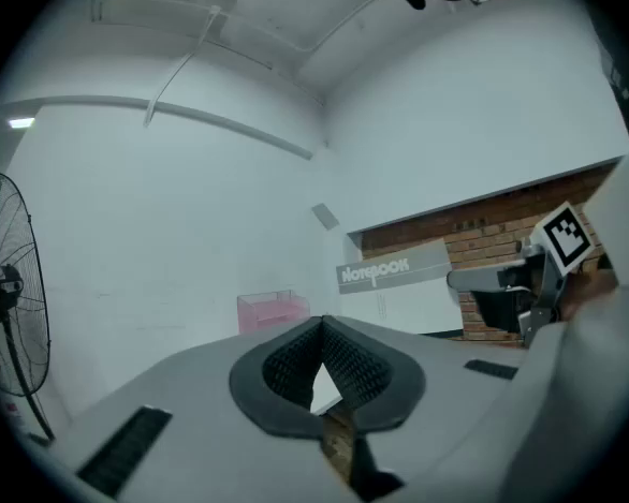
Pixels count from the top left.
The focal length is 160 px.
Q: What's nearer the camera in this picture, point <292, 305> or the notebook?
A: notebook
